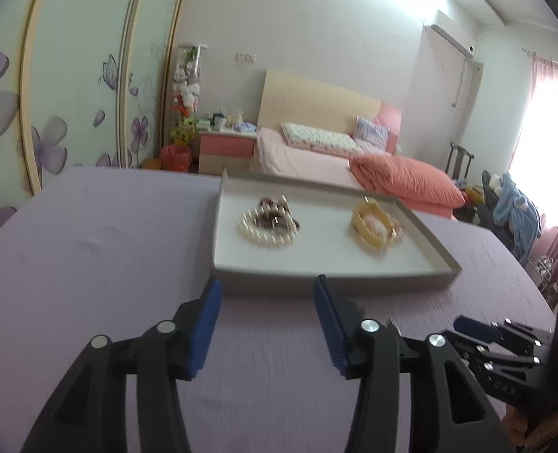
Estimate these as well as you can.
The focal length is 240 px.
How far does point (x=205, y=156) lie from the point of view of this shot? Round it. 71 inches
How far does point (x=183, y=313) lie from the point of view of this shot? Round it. 3 inches
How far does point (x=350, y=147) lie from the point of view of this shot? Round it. 71 inches
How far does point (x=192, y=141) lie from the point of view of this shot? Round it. 72 inches
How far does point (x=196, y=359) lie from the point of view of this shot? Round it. 3 inches
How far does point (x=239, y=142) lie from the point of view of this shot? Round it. 71 inches
